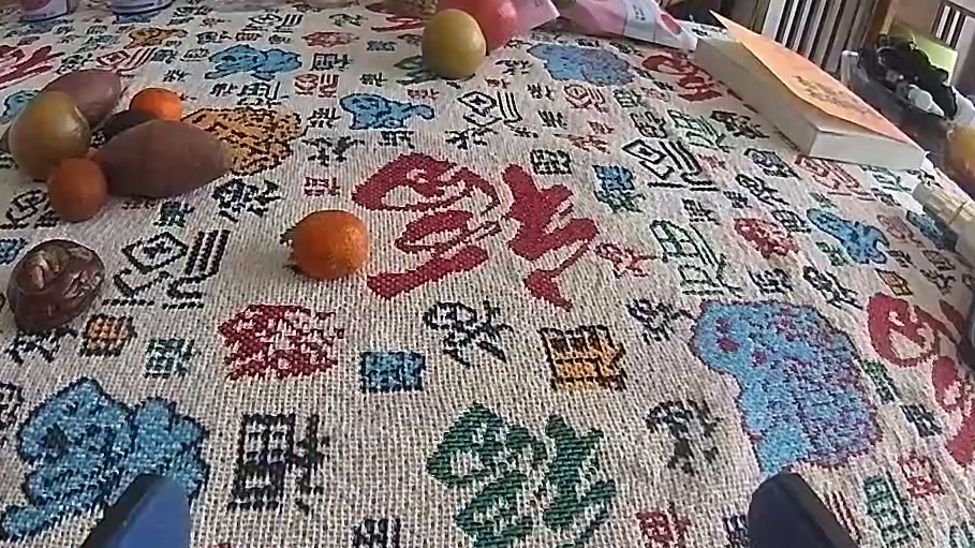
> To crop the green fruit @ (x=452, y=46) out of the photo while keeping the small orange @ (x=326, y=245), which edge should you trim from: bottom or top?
top
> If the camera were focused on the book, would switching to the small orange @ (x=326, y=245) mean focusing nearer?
yes
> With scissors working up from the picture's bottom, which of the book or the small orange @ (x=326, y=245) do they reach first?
the small orange
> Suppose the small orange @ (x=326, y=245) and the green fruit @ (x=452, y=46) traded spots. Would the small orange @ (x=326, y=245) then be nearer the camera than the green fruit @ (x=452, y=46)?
no
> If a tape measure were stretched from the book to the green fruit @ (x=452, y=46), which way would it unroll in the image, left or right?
left
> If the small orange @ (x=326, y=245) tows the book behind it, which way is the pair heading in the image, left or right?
left
